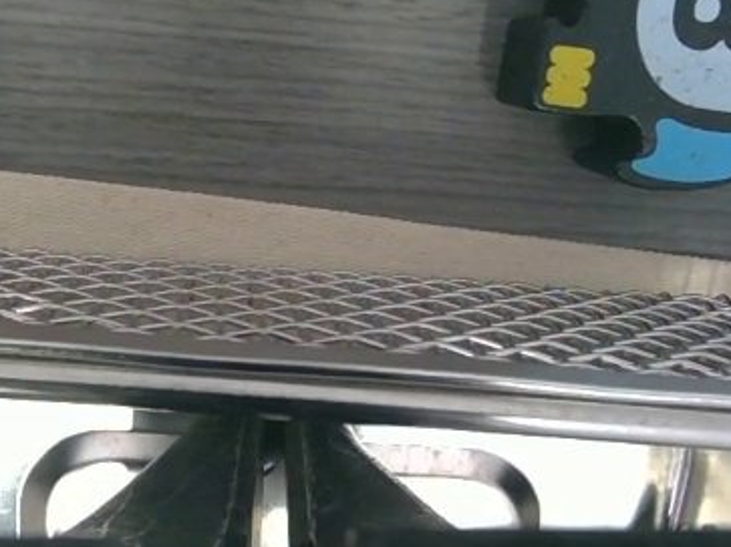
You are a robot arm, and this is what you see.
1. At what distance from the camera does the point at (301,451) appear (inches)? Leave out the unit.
4.0
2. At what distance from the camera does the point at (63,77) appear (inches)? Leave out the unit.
5.5
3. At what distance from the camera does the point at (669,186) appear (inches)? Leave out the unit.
5.5
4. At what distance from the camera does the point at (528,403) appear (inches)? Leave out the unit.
3.5
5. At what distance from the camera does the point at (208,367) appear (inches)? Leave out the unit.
3.4
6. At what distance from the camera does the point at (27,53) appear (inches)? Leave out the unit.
5.5
